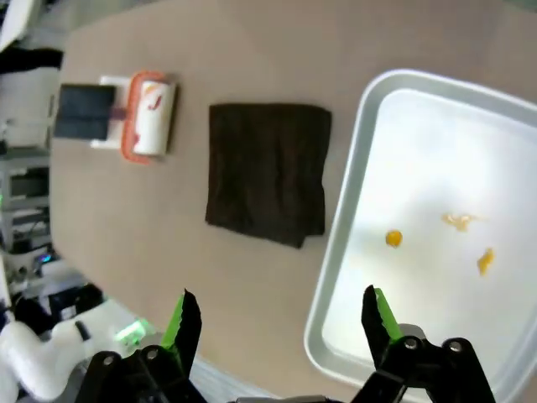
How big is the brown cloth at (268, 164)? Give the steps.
True span ≈ 16.7 cm
Opposite edges: (265, 238), (271, 104)
Span in the image = sqrt((271 - 265)^2 + (238 - 104)^2) = 134 px
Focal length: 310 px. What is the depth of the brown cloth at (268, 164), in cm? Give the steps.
Depth = focal length * true span / span in the image = 310 * 16.7 / 134 = 38.6 cm
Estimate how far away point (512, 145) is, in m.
0.243
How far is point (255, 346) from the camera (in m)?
0.425
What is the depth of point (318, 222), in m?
0.353
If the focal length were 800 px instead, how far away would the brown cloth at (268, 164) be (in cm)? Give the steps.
Depth = focal length * true span / span in the image = 800 * 16.7 / 134 = 99.7 cm
